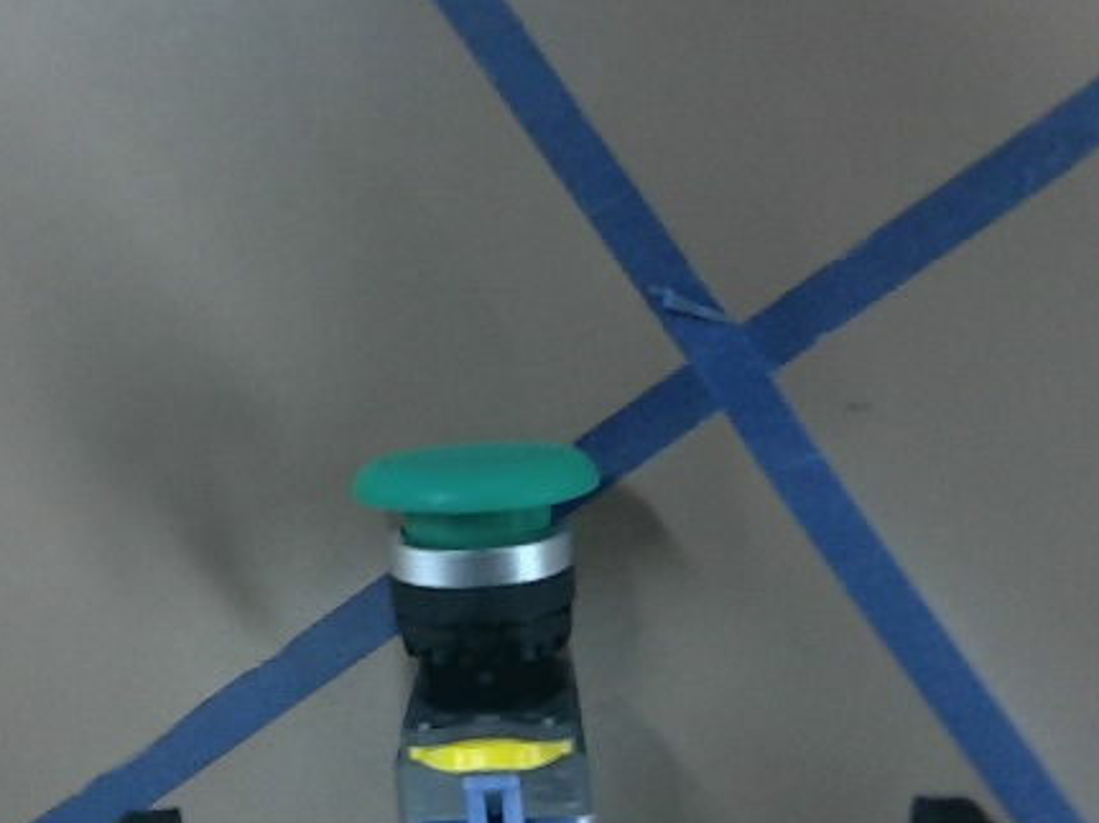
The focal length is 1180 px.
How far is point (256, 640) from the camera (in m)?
0.21
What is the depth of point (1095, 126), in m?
0.20
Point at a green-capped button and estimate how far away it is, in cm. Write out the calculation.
Position in the image: (465, 498)
Endpoints: (355, 496), (582, 496)
Size in pixels = 582 − 355 = 227 px
Actual size ≈ 3.5 cm
Depth = focal length × actual size ÷ size in pixels = 1180 × 3.5 ÷ 227 = 18.2 cm
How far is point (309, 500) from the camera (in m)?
0.21
